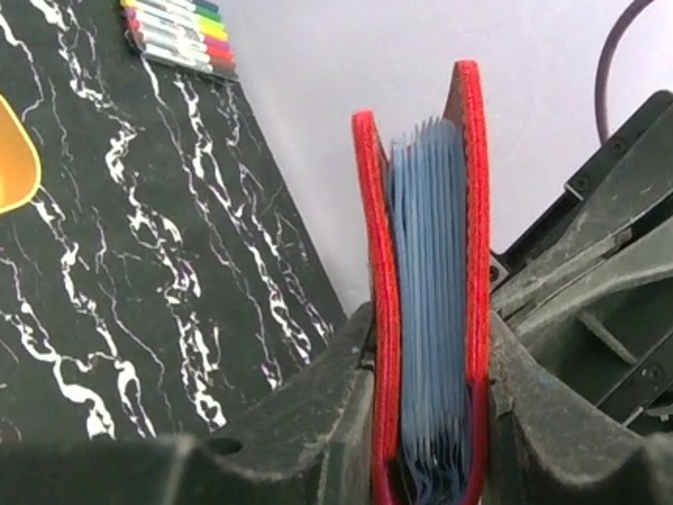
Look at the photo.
Estimate how far the spot at 127,329 lies from the gold tray near 5,146 in the physical scene.
=> 16.5 centimeters.
The gold tray near 5,146 — depth?
=> 51.0 centimeters.
Quick one: depth of the spot at 210,80?
=> 78.6 centimeters.
Please report the distance between the lens and the spot at 289,290.
=> 78.0 centimeters.
is the spot at 261,5 closer than 100 centimeters to the camera
=> Yes.
